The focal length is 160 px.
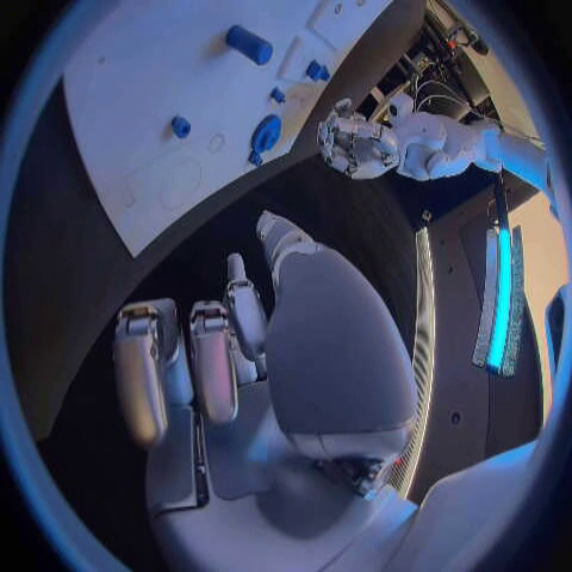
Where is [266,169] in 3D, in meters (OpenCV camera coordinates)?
(-0.037, -0.233, 0.361)

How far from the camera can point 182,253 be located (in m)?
0.280

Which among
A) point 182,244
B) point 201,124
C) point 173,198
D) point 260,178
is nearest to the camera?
point 201,124

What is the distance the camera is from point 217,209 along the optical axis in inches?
12.40

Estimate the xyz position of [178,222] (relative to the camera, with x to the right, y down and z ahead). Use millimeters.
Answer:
(-171, -85, 226)

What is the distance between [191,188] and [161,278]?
0.152 meters

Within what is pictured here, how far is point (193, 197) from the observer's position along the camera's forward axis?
205 mm

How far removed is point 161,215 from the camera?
167mm

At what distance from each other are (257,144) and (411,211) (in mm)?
2994

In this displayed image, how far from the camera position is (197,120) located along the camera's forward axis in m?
0.115

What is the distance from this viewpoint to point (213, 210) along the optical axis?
308mm

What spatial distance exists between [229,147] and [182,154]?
0.256ft

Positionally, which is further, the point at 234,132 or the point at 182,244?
the point at 182,244

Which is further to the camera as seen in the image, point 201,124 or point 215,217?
point 215,217

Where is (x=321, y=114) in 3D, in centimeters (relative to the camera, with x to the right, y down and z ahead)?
(10.3, -35.4, 31.7)

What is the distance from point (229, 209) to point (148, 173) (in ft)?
0.837

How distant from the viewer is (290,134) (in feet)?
0.956

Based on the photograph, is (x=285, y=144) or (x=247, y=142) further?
(x=285, y=144)

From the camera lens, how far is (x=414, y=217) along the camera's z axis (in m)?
2.058

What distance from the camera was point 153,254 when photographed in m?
0.213

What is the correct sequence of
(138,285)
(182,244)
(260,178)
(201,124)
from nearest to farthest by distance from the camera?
(201,124) < (138,285) < (182,244) < (260,178)

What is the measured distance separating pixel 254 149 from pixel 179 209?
0.464 feet

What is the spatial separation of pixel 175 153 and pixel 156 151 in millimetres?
30
